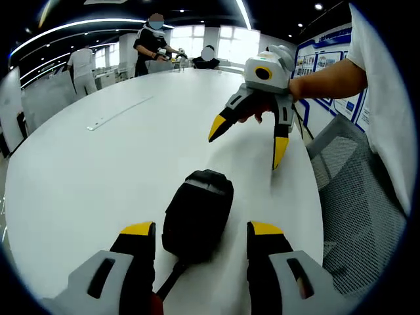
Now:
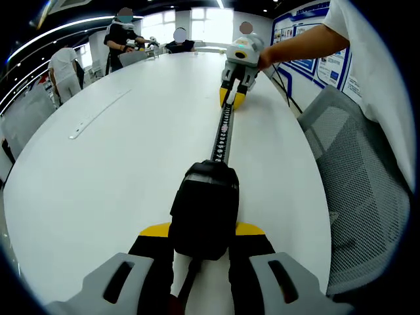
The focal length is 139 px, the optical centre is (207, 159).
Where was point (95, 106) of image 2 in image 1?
[116, 105]
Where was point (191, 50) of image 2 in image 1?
[215, 68]
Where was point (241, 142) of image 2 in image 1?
[248, 161]
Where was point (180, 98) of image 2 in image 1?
[198, 113]
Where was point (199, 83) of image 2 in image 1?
[218, 101]
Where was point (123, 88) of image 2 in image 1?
[146, 94]
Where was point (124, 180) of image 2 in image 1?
[132, 176]
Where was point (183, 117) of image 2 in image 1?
[198, 130]
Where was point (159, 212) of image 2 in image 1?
[158, 211]
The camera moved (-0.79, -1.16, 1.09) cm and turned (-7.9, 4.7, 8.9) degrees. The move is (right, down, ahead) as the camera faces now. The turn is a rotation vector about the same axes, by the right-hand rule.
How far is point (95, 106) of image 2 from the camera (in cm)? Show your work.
Same point in image 1: (116, 105)
Lens distortion: too large to triangulate
Depth by eye ≈ 36.8 cm
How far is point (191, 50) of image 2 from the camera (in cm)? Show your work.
Same point in image 1: (215, 68)
Lens distortion: too large to triangulate
Depth by eye ≈ 146.8 cm
